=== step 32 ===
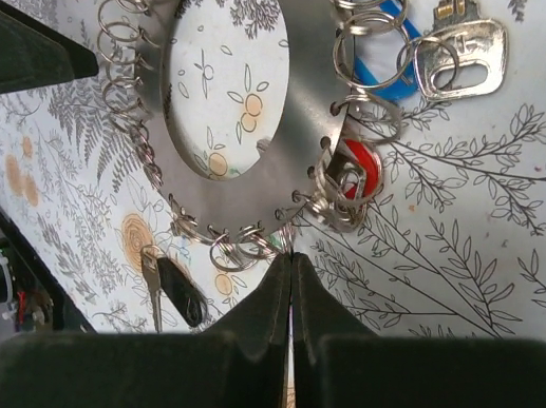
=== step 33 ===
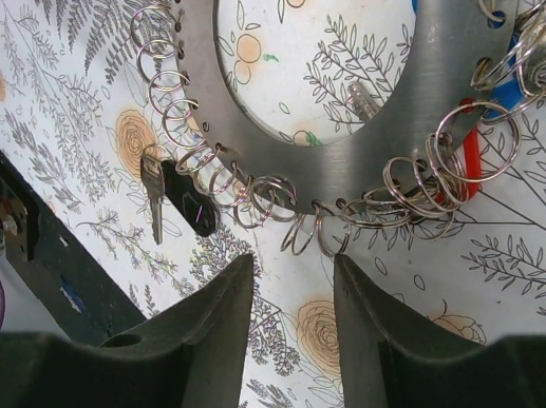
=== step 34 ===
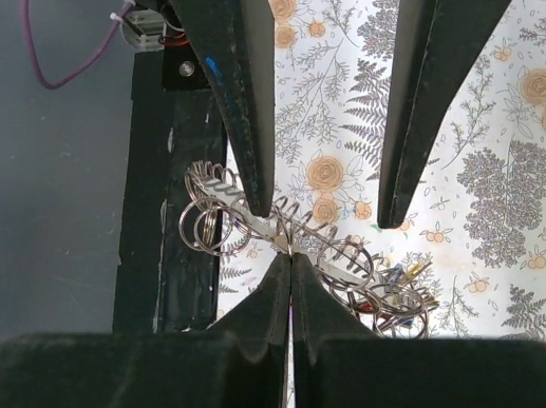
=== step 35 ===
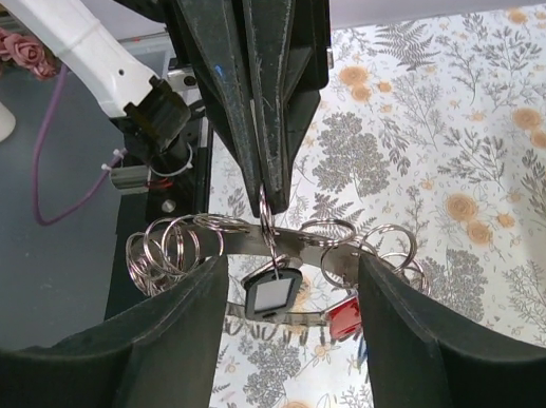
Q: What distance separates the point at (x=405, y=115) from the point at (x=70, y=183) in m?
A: 0.519 m
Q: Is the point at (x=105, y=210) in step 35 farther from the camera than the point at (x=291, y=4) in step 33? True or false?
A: True
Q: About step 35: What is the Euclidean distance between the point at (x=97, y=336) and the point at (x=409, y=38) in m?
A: 0.735 m
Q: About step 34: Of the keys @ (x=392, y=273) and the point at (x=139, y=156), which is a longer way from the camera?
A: The point at (x=139, y=156)
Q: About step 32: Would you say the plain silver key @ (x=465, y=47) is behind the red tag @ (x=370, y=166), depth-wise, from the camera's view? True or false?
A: False
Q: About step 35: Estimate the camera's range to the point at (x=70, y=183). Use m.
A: 0.652 m
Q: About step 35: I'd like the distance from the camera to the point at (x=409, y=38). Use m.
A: 0.692 m
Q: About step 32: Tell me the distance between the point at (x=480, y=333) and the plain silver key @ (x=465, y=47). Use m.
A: 0.087 m
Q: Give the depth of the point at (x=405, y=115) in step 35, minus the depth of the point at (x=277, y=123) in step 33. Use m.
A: 0.442 m
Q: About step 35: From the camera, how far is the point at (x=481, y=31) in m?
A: 0.674 m
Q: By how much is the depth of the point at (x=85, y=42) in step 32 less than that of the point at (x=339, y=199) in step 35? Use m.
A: 0.296 m
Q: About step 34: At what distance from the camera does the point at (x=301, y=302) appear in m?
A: 0.097 m
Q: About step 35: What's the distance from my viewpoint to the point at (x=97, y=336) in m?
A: 0.077 m
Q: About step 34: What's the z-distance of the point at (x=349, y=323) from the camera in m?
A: 0.083 m
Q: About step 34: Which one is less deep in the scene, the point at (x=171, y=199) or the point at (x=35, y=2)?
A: The point at (x=171, y=199)
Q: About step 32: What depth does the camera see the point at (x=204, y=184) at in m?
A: 0.199 m
